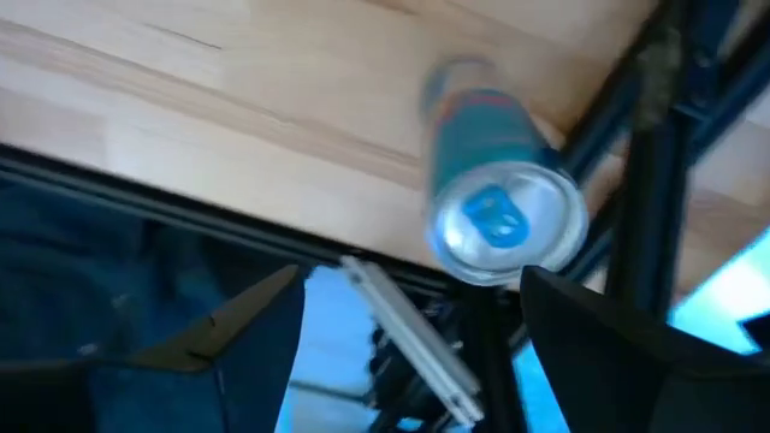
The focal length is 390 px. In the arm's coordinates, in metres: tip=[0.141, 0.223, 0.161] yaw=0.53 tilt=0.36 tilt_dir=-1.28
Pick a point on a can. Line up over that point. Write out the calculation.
Can: at (507, 224)
Where the gripper would land: (427, 68)
Gap right in the picture ≈ 0.032 m
Gap up in the picture ≈ -0.012 m
Picture right, in the arm's axes = (cos(yaw), sin(yaw)) = (cos(0.53), sin(0.53)) = (0.863, 0.506)
Picture up, in the arm's axes = (-sin(yaw), cos(yaw)) = (-0.506, 0.863)
Move = gap right * picture right + gap up * picture up = 0.032 * (0.863, 0.506) + (-0.012) * (-0.506, 0.863) = (0.034, 0.006) m
New position = tip + move = (0.141, 0.223) + (0.034, 0.006) = (0.175, 0.229) m
Distance to move = sqrt(0.034^2 + 0.006^2) = 0.035 m
Lined up before moving (within 0.02 m)? 0.035 >= 0.02, so no
